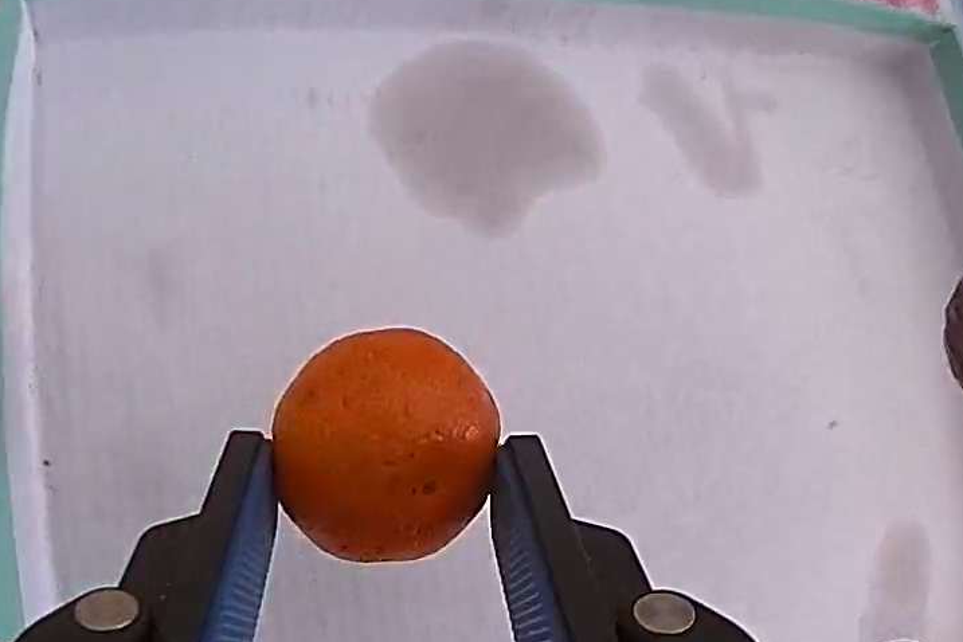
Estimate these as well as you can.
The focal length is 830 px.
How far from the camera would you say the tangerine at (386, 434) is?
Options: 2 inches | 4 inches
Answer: 4 inches
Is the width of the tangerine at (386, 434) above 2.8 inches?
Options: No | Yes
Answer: No
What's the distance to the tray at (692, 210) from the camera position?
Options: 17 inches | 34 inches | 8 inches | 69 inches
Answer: 8 inches
